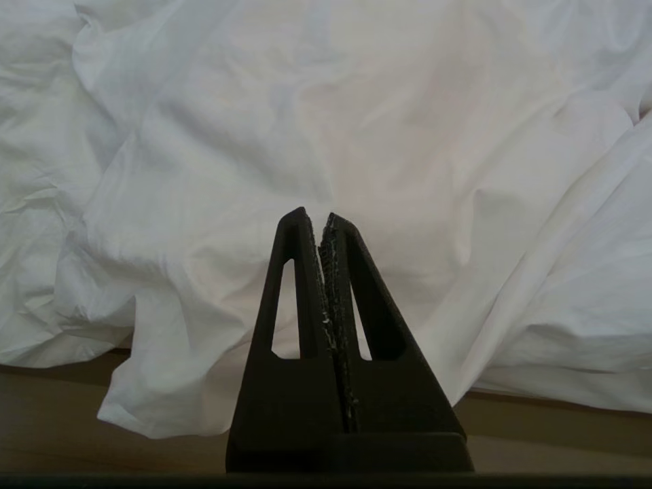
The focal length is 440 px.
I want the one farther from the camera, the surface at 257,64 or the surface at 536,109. The surface at 536,109 is farther.
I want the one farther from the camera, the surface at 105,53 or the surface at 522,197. The surface at 105,53 is farther.
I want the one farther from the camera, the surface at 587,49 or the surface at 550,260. The surface at 587,49 is farther.
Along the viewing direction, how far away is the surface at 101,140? Close to 32.9 cm.
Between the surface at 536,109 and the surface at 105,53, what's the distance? Around 33.2 cm.
